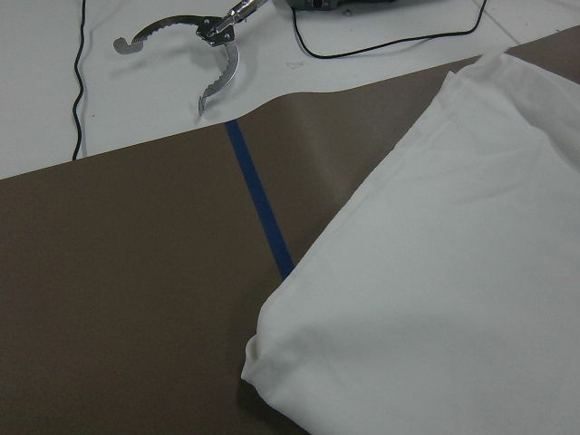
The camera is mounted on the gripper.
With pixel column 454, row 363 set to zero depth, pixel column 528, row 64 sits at 3.9 inches.
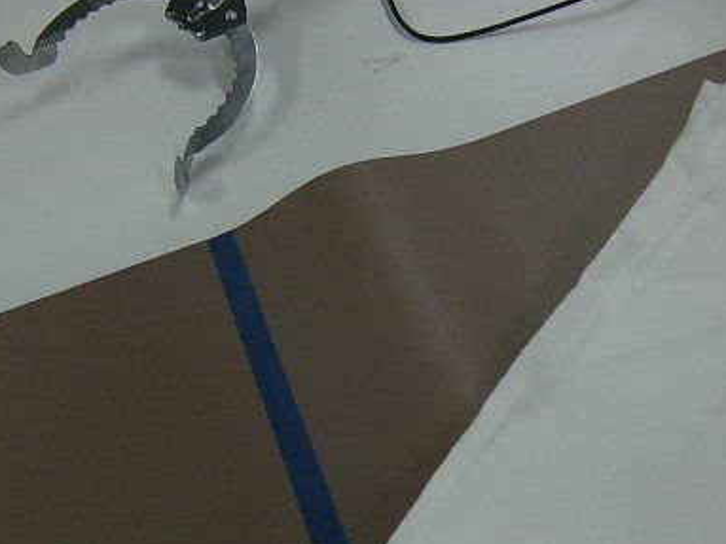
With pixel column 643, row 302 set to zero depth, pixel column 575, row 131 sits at 2.3 inches.
